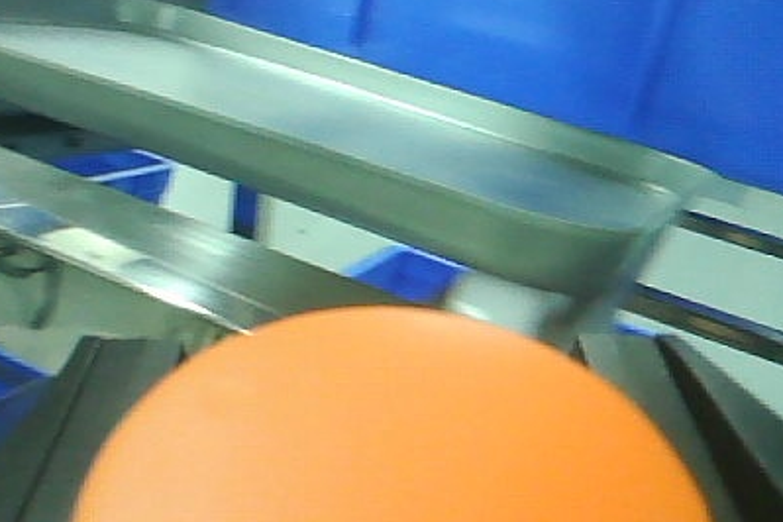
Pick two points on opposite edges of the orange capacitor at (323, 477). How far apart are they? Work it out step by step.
Physical size ≈ 4.9 cm
Edge pixels: (87, 477), (691, 477)
Size in the image = 691 − 87 = 604 px
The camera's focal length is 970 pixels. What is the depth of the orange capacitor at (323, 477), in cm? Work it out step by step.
Distance from the camera = focal length × physical size / size in the image = 970 × 4.9 / 604 = 7.9 cm
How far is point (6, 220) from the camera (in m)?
0.254
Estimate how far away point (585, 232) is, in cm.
24.8
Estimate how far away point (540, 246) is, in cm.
25.2
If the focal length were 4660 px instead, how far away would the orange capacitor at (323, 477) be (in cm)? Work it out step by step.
Distance from the camera = focal length × physical size / size in the image = 4660 × 4.9 / 604 = 37.8 cm
